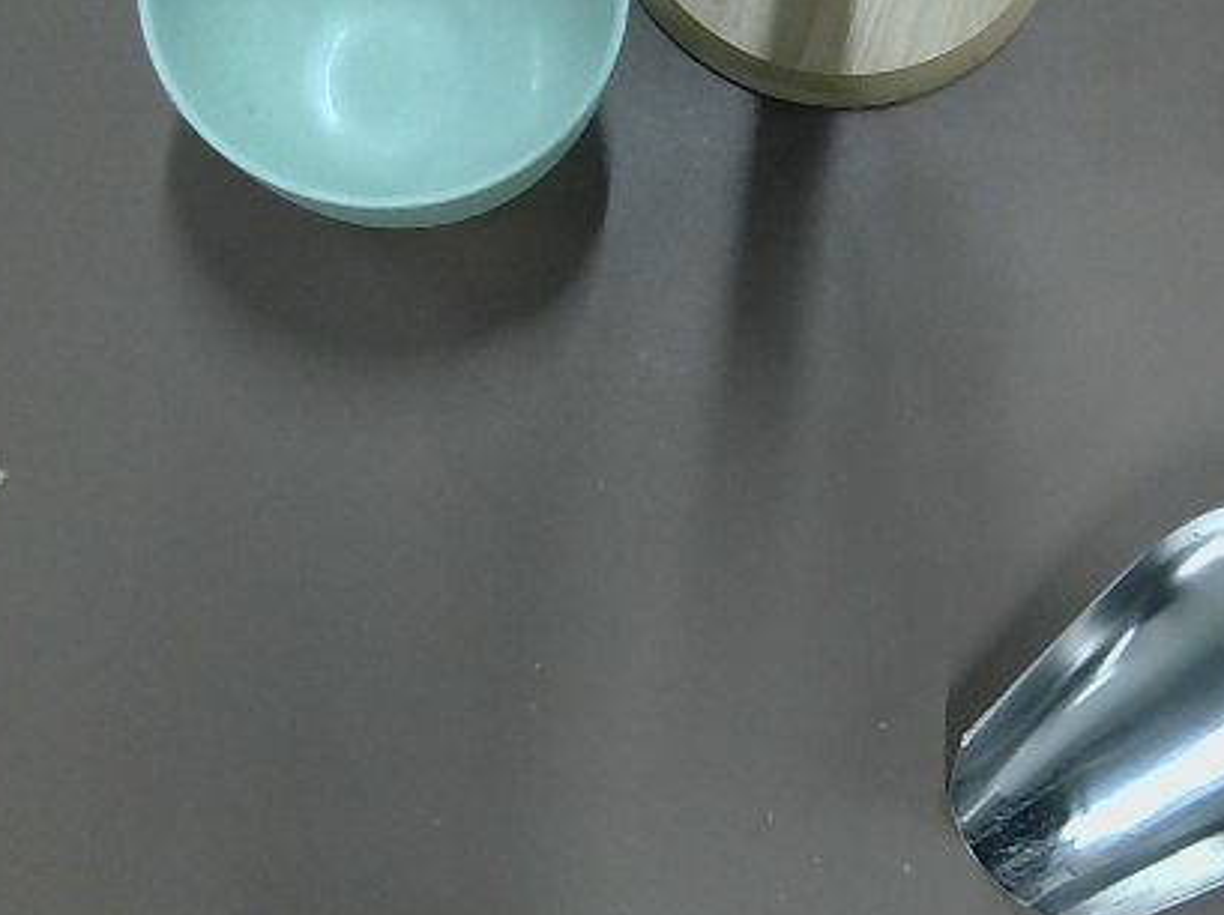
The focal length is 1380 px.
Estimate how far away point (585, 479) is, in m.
0.424
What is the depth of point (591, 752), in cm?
41.3
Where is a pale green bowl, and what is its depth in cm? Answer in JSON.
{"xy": [390, 61], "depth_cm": 42.6}
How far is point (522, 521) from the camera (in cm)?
42.1
